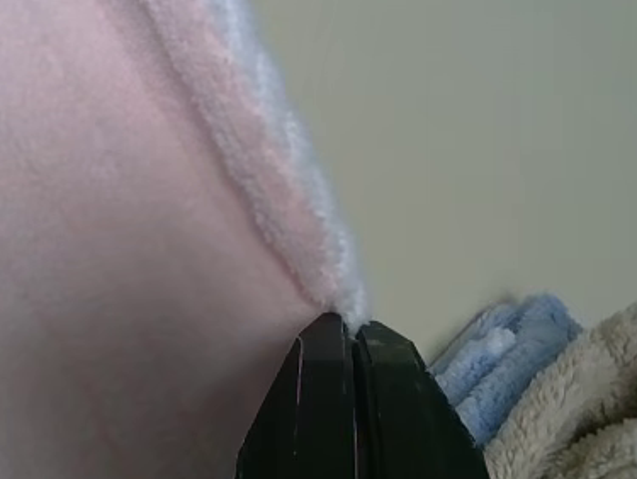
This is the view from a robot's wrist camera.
Between pixel [430, 308] and pixel [211, 68], the one more in the foreground is pixel [211, 68].
Pixel [563, 197] is at a depth of 10.3 inches.
Straight-line distance, pixel [211, 68] to pixel [563, 197]: 6.7 inches.
